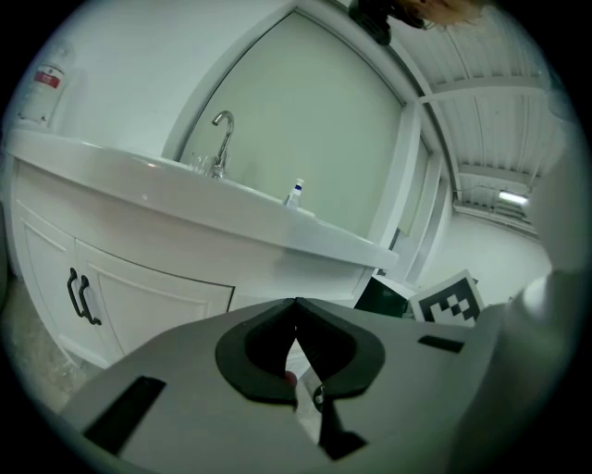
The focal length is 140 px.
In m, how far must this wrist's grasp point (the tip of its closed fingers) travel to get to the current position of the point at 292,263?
0.12

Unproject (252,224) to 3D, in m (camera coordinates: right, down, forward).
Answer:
(-0.045, -0.010, 0.150)

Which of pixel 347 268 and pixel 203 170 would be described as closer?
pixel 347 268

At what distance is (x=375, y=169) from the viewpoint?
1040 mm

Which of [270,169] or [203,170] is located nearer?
[203,170]

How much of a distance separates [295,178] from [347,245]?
0.68m

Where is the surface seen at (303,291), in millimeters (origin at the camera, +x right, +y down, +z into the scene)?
(21, 110, 258)

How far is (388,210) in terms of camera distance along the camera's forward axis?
1086mm

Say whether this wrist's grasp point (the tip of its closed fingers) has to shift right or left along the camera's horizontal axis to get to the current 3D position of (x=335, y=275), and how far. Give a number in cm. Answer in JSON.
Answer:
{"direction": "right", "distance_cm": 8.1}

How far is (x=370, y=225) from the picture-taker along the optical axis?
3.888 ft

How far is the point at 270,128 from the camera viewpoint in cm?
66.0

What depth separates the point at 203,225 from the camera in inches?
6.28

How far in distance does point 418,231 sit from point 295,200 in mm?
1901

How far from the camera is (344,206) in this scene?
3.295 feet

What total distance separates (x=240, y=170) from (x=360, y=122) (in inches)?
38.86

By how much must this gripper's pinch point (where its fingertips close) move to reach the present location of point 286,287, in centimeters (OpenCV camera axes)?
(-2.0, 4.1, 12.9)

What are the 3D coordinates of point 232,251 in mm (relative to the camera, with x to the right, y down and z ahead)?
(-83, 24, 184)

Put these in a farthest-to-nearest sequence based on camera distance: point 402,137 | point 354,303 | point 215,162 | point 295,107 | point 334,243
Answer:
point 402,137 → point 295,107 → point 215,162 → point 354,303 → point 334,243

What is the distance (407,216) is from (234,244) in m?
2.01

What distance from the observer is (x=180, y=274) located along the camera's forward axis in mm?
163

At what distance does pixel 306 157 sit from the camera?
2.587ft

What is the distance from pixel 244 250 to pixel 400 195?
1399 mm

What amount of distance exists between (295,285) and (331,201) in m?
0.81

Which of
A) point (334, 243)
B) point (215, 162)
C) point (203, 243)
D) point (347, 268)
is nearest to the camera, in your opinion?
point (203, 243)

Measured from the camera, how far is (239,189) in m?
0.14

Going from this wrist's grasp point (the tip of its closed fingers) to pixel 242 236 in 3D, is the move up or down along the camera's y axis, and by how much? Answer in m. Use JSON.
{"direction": "up", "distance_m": 0.050}

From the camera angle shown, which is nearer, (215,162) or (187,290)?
(187,290)
